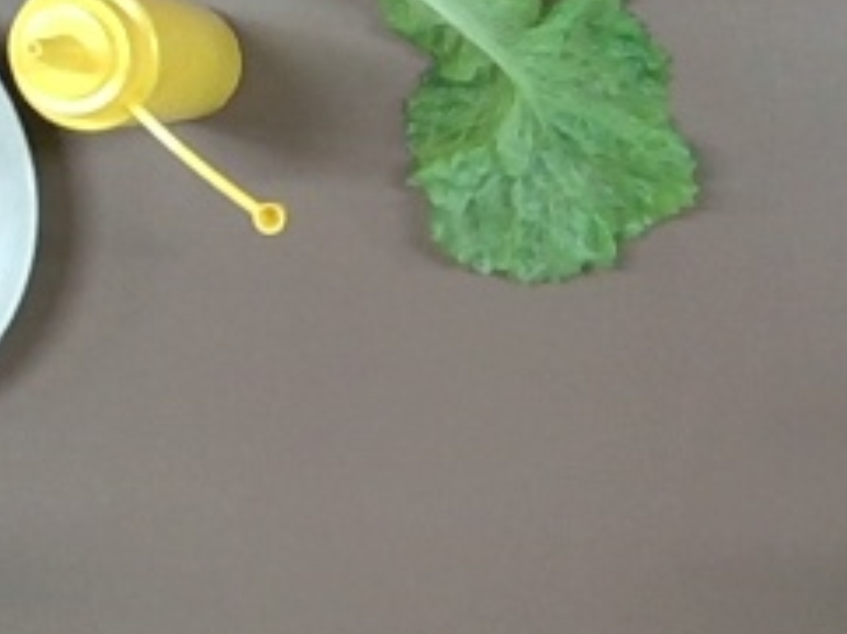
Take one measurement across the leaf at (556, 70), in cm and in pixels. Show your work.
Actual size ≈ 10.5 cm
Endpoints: (406, 119), (652, 39)
Size in pixels = √((652 - 406)² + (119 - 39)²) = 259 px
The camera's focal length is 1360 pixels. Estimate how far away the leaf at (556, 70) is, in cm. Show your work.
Distance from the camera = focal length · actual size / size in pixels = 1360 · 10.5 / 259 = 55.1 cm
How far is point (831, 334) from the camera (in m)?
0.576
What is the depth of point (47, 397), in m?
0.590
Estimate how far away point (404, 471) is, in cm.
59.3
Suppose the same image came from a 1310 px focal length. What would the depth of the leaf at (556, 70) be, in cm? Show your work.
Distance from the camera = focal length · actual size / size in pixels = 1310 · 10.5 / 259 = 53.1 cm
